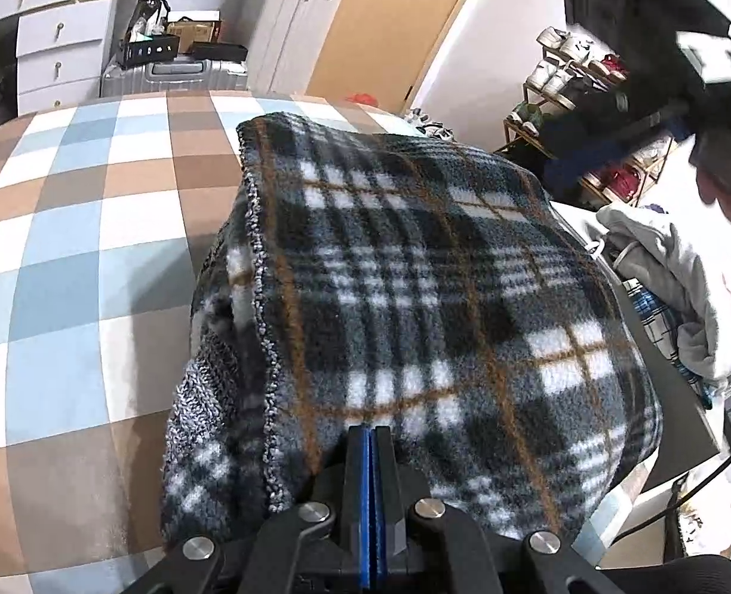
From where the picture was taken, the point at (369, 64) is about 69 in away.
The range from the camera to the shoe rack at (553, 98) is 44 in.
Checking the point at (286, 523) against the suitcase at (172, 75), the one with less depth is the point at (286, 523).
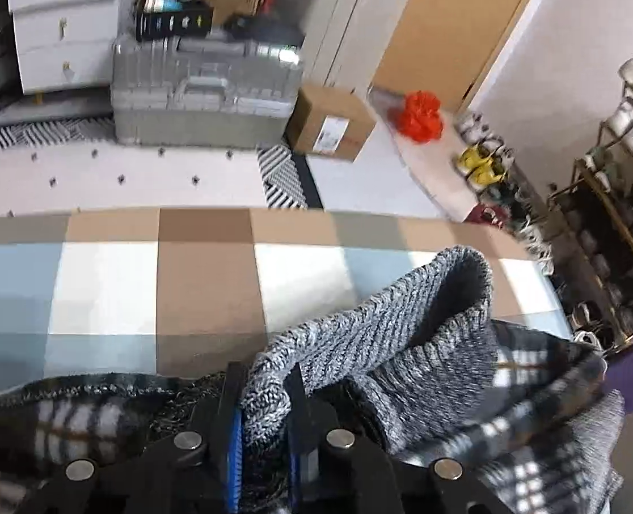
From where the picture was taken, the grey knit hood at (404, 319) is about 6 in away.
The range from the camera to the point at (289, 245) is 9 in.
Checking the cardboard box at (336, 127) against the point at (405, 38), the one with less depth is the cardboard box at (336, 127).
